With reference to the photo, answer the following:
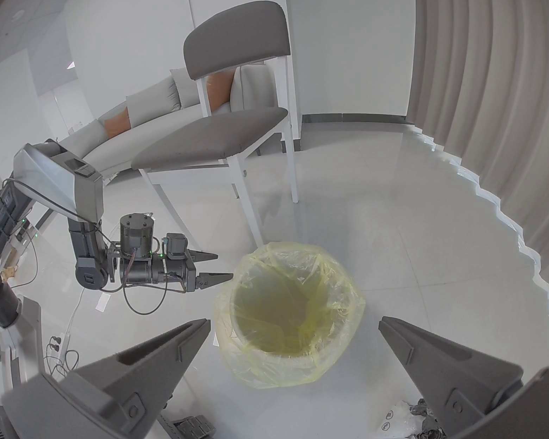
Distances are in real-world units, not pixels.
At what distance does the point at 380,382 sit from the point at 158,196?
2.741 feet

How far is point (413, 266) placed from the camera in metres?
0.52

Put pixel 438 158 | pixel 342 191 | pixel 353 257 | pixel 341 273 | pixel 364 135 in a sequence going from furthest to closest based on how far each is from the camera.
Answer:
pixel 364 135
pixel 438 158
pixel 342 191
pixel 353 257
pixel 341 273

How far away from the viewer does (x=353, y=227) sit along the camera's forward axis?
2.301 ft

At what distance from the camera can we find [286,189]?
97.7 centimetres

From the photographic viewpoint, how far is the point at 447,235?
572 mm

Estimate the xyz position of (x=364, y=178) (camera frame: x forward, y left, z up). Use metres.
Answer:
(0.937, -0.494, 0.231)

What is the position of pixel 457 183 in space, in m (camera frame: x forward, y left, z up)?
(0.791, -1.114, 0.242)

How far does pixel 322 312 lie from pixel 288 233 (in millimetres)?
436

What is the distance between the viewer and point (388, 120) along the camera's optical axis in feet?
5.32

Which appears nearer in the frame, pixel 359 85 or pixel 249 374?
pixel 249 374

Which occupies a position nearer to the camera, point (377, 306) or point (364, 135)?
point (377, 306)

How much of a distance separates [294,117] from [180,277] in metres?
1.20

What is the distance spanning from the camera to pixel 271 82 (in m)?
1.15

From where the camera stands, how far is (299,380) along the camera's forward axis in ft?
0.70

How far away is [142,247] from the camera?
10.27 inches

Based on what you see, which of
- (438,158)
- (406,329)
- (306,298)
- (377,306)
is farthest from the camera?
(438,158)

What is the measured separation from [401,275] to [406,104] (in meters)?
1.93

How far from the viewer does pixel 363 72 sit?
1.36 meters

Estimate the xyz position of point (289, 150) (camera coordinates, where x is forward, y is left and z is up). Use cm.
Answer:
(69.9, -5.5, 27.4)

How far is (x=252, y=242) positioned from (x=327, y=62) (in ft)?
5.87

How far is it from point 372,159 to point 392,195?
40.2cm

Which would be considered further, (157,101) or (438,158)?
(157,101)
